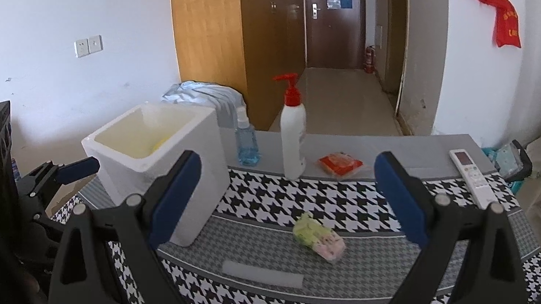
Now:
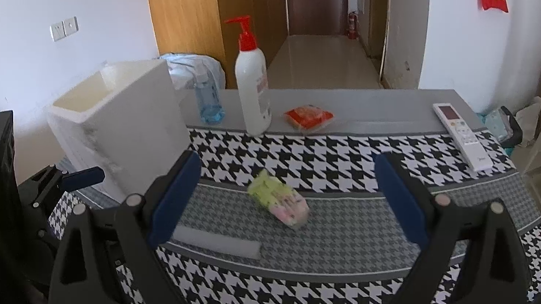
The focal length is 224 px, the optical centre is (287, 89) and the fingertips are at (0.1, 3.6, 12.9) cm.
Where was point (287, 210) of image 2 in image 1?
[328, 248]
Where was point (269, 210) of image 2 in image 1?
[312, 248]
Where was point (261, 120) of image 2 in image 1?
[299, 167]
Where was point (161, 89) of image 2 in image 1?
[210, 136]
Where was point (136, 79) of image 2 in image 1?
[191, 130]
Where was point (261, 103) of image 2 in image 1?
[301, 152]
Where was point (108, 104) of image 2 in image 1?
[166, 154]
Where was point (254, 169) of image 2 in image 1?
[294, 211]
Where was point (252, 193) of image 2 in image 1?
[297, 234]
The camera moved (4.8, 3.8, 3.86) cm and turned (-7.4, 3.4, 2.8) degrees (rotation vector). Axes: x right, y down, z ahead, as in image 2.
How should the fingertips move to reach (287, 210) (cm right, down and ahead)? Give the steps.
Match in image 1: (328, 248)
Lens distortion: too large to triangulate
Estimated depth ≈ 22.4 cm
Right of the camera ≈ 0.0 cm
Down from the camera ≈ 13.5 cm
Offset = (right, down, depth) - fingertips = (0.0, 13.5, 22.4) - (0.1, 3.6, 12.9) = (-0.1, 9.9, 9.5) cm
Between the fingers? no
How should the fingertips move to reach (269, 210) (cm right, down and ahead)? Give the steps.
Match in image 1: (312, 248)
Lens distortion: too large to triangulate
Estimated depth ≈ 22.6 cm
Right of the camera ≈ -2.0 cm
Down from the camera ≈ 13.6 cm
Offset = (right, down, depth) - fingertips = (-2.0, 13.6, 22.6) - (0.1, 3.6, 12.9) = (-2.1, 10.0, 9.7) cm
Between the fingers? no
